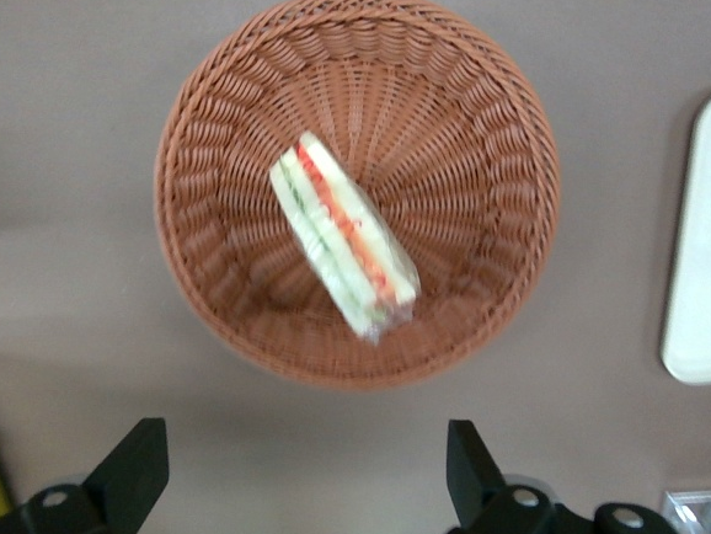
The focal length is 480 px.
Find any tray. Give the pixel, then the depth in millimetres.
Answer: (706, 255), 418 millimeters
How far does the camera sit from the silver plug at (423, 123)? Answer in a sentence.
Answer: This photo doesn't show any silver plug.
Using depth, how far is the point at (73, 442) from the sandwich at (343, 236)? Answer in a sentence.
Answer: The distance from the point at (73, 442) to the sandwich at (343, 236) is 381 millimeters.
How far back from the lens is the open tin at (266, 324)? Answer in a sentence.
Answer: I'd need a view that shows the open tin, and this one doesn't.
